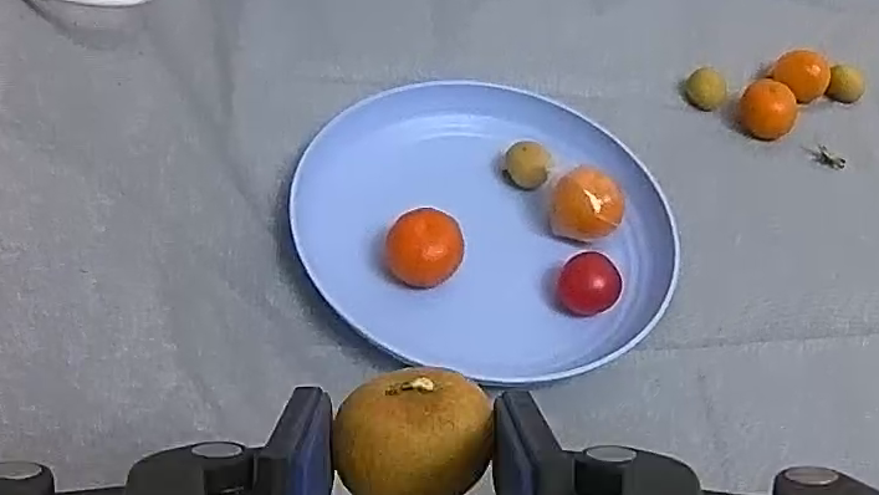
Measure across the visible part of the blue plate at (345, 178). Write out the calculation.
Actual size ~ 19.8 cm
Edges: (292, 175), (674, 288)
Size in pixels = sqrt((674 - 292)**2 + (288 - 175)**2) = 398 px
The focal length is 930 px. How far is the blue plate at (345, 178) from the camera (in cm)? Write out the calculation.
Depth = focal length * actual size / size in pixels = 930 * 19.8 / 398 = 46.3 cm
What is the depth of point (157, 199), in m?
0.38
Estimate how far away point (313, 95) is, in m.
0.53
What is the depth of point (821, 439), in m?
0.41
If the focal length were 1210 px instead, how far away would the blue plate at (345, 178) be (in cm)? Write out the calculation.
Depth = focal length * actual size / size in pixels = 1210 * 19.8 / 398 = 60.2 cm
